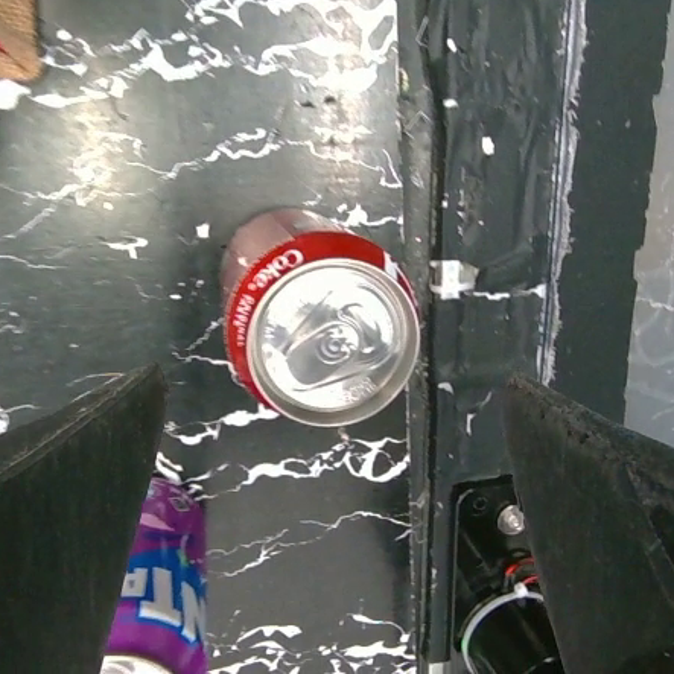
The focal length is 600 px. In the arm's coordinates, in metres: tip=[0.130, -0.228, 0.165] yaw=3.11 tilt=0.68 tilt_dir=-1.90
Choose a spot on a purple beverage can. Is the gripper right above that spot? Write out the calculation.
Purple beverage can: pixel (160, 616)
Spot straight below the gripper: (307, 351)
Error right in the image ≈ -0.050 m
Error up in the image ≈ -0.104 m
Image right, in the arm's axes = (cos(yaw), sin(yaw)) = (cos(3.11), sin(3.11)) = (-1.000, 0.032)
Image up, in the arm's axes = (-sin(yaw), cos(yaw)) = (-0.032, -1.000)
Move = error right · image right + error up · image up = -0.050 · (-1.000, 0.032) + (-0.104) · (-0.032, -1.000) = (0.053, 0.102) m
New position = tip + move = (0.130, -0.228) + (0.053, 0.102) = (0.183, -0.126) m
Length of the move = √(0.053² + 0.102²) = 0.115 m
Lined up (within 0.02 m)? 0.115 ≥ 0.02, so no
